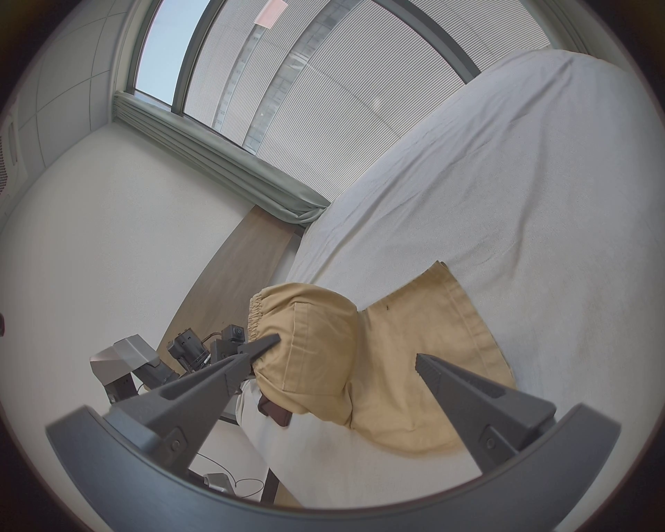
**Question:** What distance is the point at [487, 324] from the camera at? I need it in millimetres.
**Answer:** about 178 millimetres

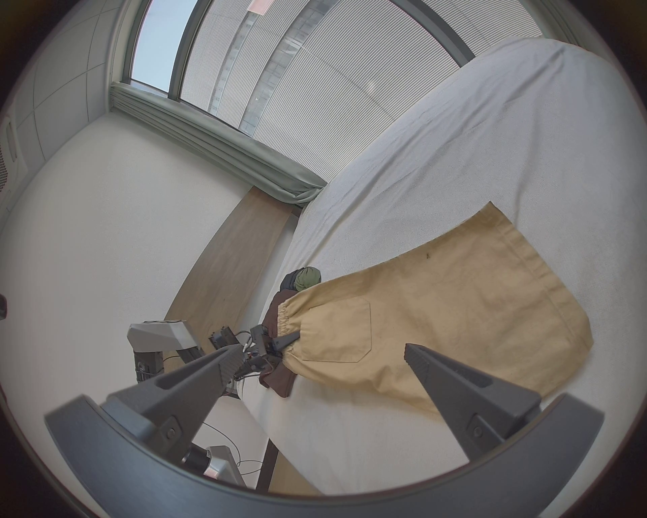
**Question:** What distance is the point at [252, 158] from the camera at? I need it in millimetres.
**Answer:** about 1151 millimetres

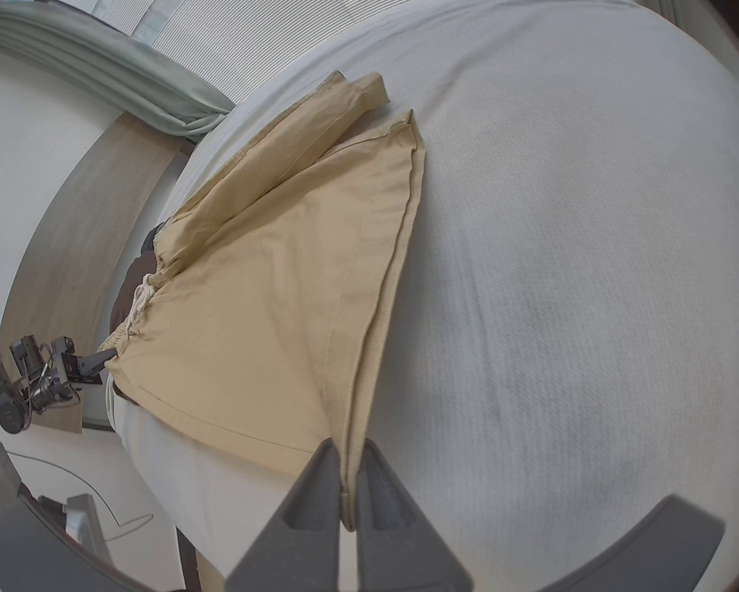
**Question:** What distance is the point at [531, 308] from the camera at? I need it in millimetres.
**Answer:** about 95 millimetres

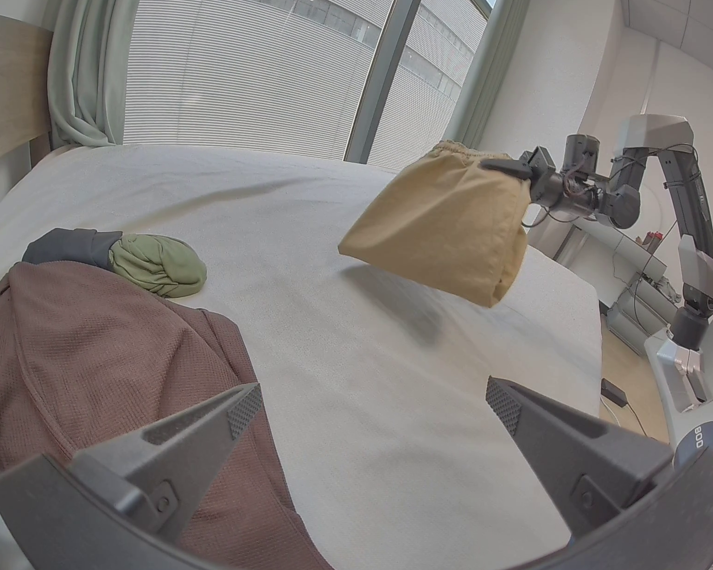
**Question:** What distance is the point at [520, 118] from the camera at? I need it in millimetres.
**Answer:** about 1420 millimetres

